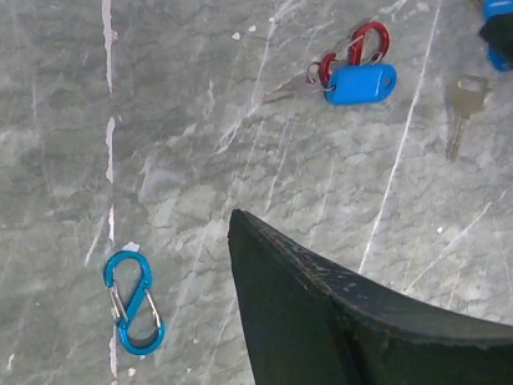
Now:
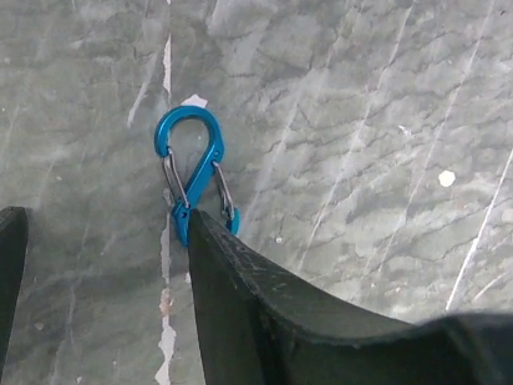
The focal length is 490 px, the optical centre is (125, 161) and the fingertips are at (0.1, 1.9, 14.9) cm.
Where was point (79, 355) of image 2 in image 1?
out of view
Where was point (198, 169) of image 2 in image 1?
[134, 294]
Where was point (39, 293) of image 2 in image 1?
out of view
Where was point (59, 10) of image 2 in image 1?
[38, 191]
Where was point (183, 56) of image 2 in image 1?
[122, 217]
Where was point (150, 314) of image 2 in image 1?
out of view
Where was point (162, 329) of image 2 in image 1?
out of view
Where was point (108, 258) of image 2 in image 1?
[72, 360]
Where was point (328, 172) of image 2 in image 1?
[227, 290]
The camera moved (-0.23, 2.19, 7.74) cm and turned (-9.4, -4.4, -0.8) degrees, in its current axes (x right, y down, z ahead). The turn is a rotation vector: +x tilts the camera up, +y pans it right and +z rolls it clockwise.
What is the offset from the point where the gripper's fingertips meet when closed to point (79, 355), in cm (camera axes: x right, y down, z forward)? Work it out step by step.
In image 1: out of view, so can't triangulate
Estimated depth ≈ 16.7 cm
Right of the camera = (x - centre x) * depth / focal length = (79 - 125) * 16.7 / 490 = -1.6 cm
Down from the camera = (y - centre y) * depth / focal length = (355 - 161) * 16.7 / 490 = 6.6 cm
From the fingertips = (right, down, depth) - fingertips = (-1.6, 6.6, 16.7) - (0.1, 1.9, 14.9) = (-1.7, 4.7, 1.8) cm
Would the fingertips close on that exact spot? no
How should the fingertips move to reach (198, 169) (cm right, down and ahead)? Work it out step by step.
In image 1: (134, 294)
Lens distortion: small
With the camera's turn undone = (134, 294) rotated by (9.4, 4.4, 0.8) degrees = (170, 211)
Shift in y = 211 - 169 = 42 px
Pixels from centre = 211 - 161 = 50 px
Depth = (focal length * move down - pixels from centre * move ahead) / shift = (490 * 2.19 - 50 * 7.74) / 42 = (1073.1 - 387) / 42 = 686.1 / 42 = 16.3 cm
Right of the camera = (x - centre x) * depth / focal length = (198 - 125) * 16.3 / 490 = 2.4 cm
Down from the camera = (y - centre y) * depth / focal length = (169 - 161) * 16.3 / 490 = 0.3 cm
From the fingertips = (right, down, depth) - fingertips = (2.4, 0.3, 16.3) - (0.1, 1.9, 14.9) = (2.3, -1.6, 1.4) cm
Would the fingertips close on that exact spot? no
